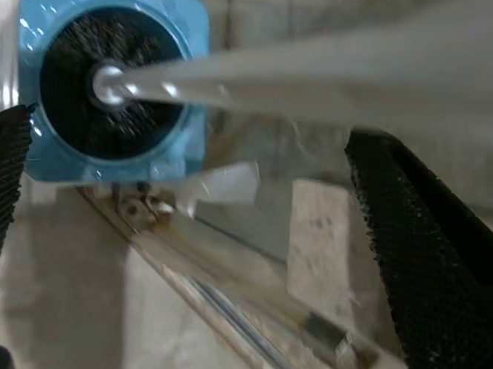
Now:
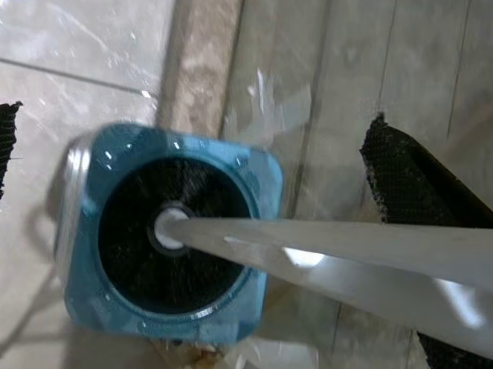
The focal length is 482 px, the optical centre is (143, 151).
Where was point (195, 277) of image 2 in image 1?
[138, 126]
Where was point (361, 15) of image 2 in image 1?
out of view
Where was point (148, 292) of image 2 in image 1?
[96, 142]
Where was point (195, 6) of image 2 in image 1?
out of view
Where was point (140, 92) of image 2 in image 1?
out of view
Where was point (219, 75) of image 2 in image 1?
out of view
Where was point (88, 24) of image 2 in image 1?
out of view
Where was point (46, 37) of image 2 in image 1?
out of view
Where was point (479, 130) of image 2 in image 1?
out of view
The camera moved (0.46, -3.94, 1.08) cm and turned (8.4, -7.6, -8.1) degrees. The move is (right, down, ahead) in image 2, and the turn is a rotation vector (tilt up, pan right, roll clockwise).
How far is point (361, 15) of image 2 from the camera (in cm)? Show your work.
In image 1: out of view, so can't triangulate
Depth by eye: about 43.8 cm
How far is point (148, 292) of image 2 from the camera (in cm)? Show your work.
In image 1: (96, 142)
Lens distortion: small
Corrected for the turn = (96, 142) rotated by (-8.4, 7.6, 8.1) degrees = (157, 211)
Shift in y = 211 - 292 = -81 px
Pixels from centre = 211 - 151 = 60 px
Depth = (focal length * move down - pixels from centre * move ahead) / shift = (482 * (-3.94) - 60 * 1.08) / (-81) = (-1899.08 - 64.8) / (-81) = -1963.88 / (-81) = 24.2 cm
